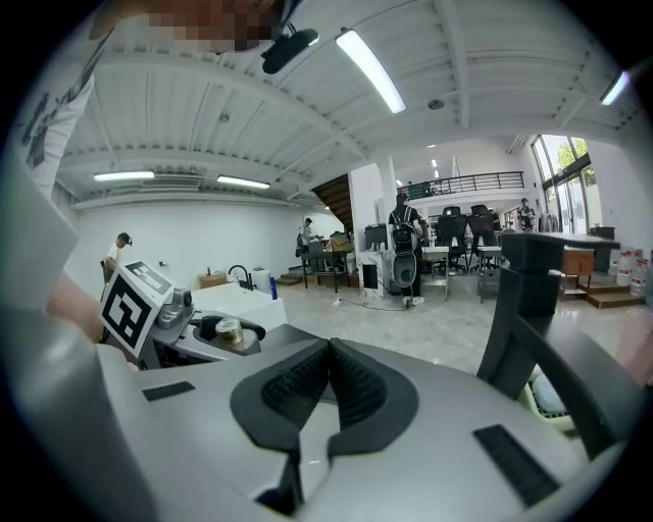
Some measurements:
### distance camera pixel (399,328)
Give it in m. No need to be exact.
1.8

### What's the depth of pixel (374,280) in this frame? Give it in m. No need to be exact.
2.8

### If you stretched a string from pixel (374,280) straight to pixel (258,208), how long would it be? Give it in m. No need to be exact.
4.3

### Range to pixel (297,321)? Give it in m. No need to be exact.
2.3

### Identify whichever of pixel (258,208) and pixel (260,184) lies farther from the camera.
pixel (258,208)

### Which of pixel (358,300) and pixel (450,194) is the camera farther from?
pixel (450,194)

### Pixel (358,300) and pixel (399,328): distance? Give it in m. No need to be exact.
1.2

